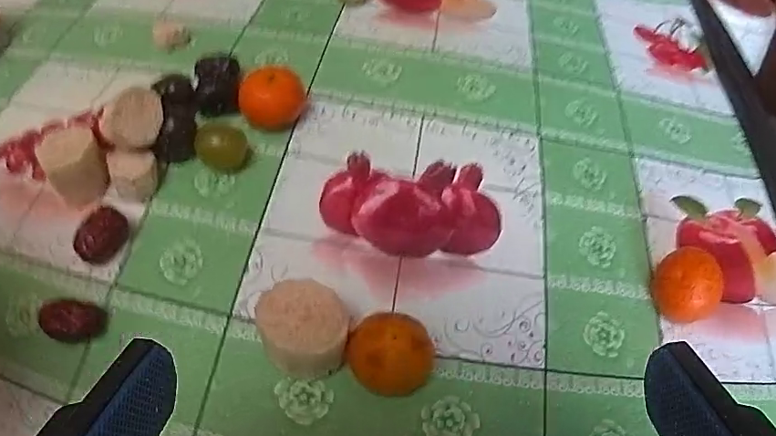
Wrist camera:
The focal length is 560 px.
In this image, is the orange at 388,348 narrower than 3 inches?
yes
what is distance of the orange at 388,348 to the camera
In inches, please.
7.7 inches
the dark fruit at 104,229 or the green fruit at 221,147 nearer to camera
the dark fruit
